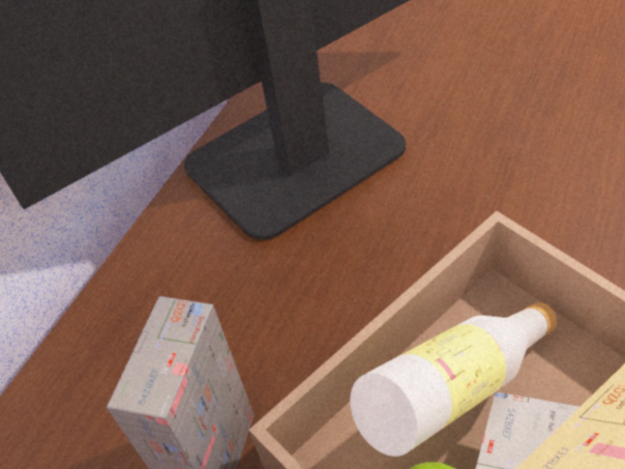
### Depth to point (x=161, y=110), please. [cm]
69.8

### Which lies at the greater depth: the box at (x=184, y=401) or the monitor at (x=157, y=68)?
monitor

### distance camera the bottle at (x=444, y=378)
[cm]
51.5

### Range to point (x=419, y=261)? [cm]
74.4

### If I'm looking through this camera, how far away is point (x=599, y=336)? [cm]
65.5

